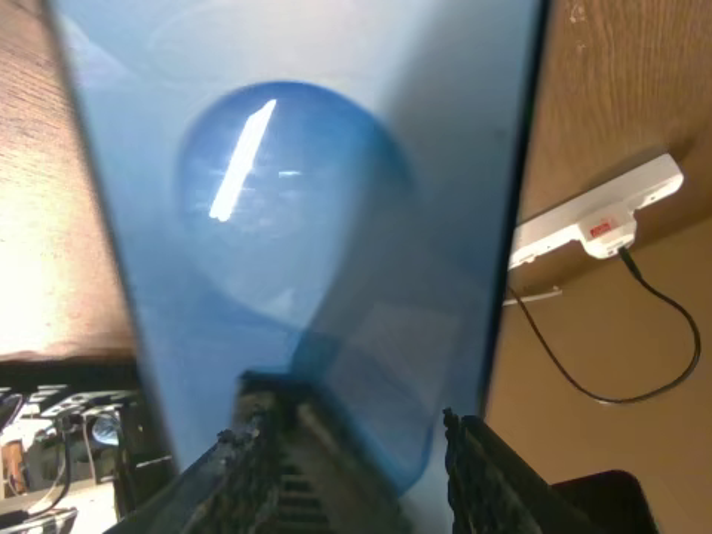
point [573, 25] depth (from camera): 240 millimetres.
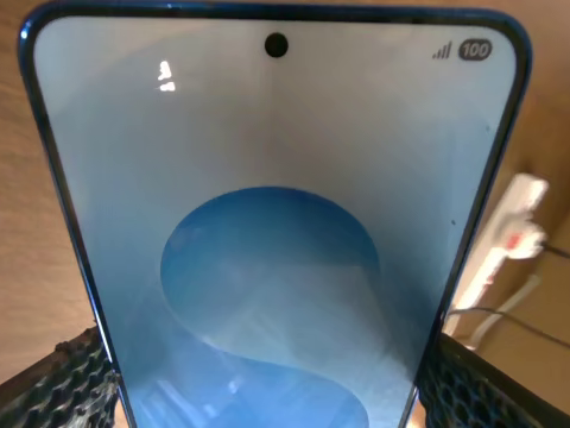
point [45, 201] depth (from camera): 174 millimetres.
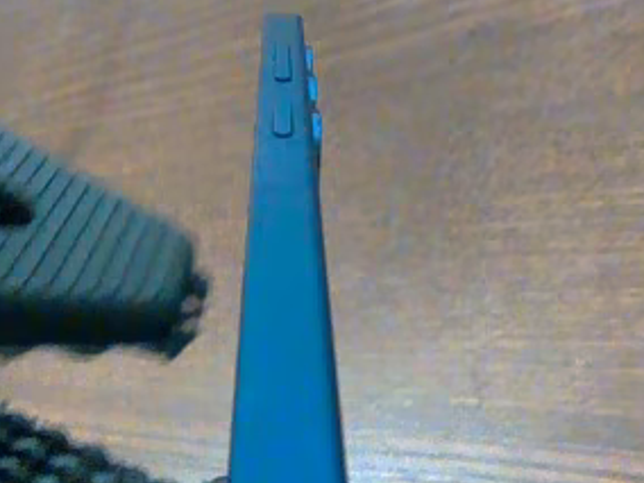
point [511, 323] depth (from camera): 224 millimetres.
